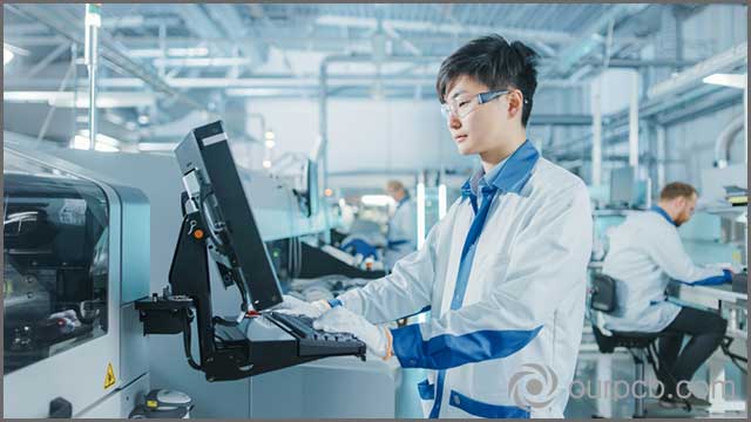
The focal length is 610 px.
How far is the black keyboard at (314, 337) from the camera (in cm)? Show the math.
Endpoints: (262, 314), (365, 354)
True span ≈ 20.6 cm
Span in pixels = √((365 - 262)² + (354 - 314)²) = 110 px
Depth = focal length × true span / span in pixels = 610 × 20.6 / 110 = 114.2 cm
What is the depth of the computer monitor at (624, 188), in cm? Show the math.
Endpoints: (622, 166), (622, 206)
True span ≈ 30.8 cm
Span in pixels = 206 - 166 = 40 px
Depth = focal length × true span / span in pixels = 610 × 30.8 / 40 = 469.7 cm
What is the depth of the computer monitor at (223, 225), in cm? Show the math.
Endpoints: (195, 127), (260, 310)
True span ≈ 34.0 cm
Span in pixels = √((260 - 195)² + (310 - 127)²) = 194 px
Depth = focal length × true span / span in pixels = 610 × 34.0 / 194 = 106.9 cm
